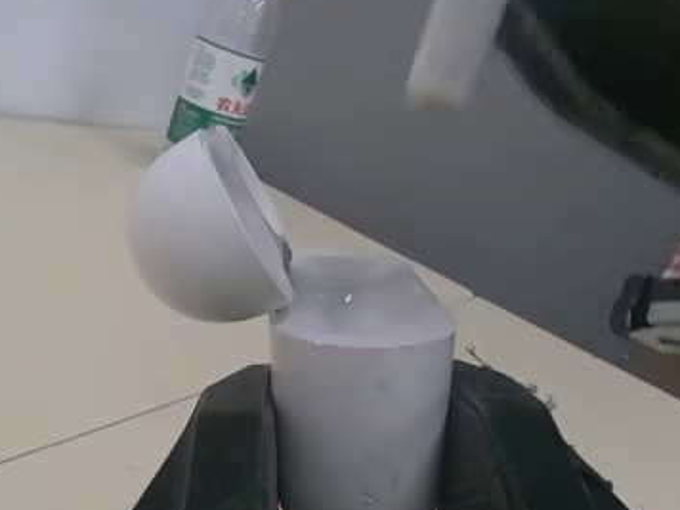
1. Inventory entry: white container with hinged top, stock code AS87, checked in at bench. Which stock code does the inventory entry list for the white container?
Stock code AS87
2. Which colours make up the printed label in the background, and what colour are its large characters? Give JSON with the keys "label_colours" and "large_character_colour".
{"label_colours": ["white", "green", "red"], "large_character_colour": "red"}
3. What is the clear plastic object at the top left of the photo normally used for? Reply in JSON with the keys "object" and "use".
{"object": "plastic bottle", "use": "holding a drink"}
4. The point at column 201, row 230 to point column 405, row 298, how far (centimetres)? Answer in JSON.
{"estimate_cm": 2.4}
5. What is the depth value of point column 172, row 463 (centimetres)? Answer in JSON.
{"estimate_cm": 7.2}
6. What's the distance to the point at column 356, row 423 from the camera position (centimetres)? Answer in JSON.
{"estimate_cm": 7.7}
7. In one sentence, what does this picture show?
A dark gripper holds a white cylindrical container with its domed top tipped open above a pale surface, with a labelled plastic bottle in the background.
